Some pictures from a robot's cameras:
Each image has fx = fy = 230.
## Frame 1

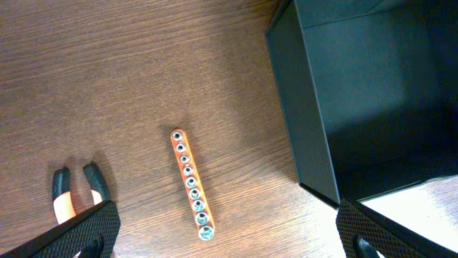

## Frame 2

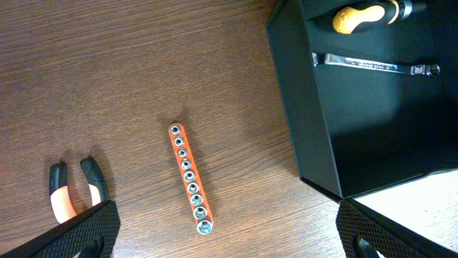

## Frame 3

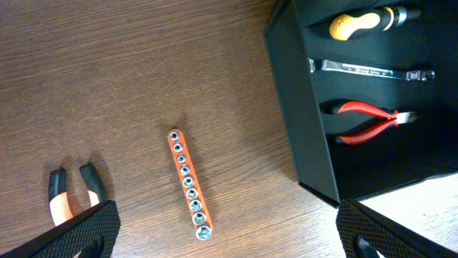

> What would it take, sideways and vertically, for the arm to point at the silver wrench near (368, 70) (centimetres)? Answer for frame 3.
right by 16.4 / up by 1.5
